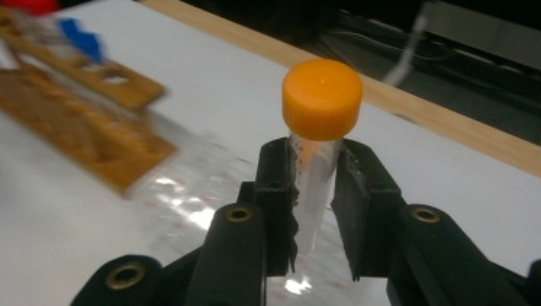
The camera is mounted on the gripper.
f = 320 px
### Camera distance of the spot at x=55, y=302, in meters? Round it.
0.22

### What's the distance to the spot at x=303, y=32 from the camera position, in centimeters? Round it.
168

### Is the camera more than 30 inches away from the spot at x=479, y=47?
Yes

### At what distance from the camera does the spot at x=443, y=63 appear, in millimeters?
1801

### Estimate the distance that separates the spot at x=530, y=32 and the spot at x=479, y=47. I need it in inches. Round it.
8

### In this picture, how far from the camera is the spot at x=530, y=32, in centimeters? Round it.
130

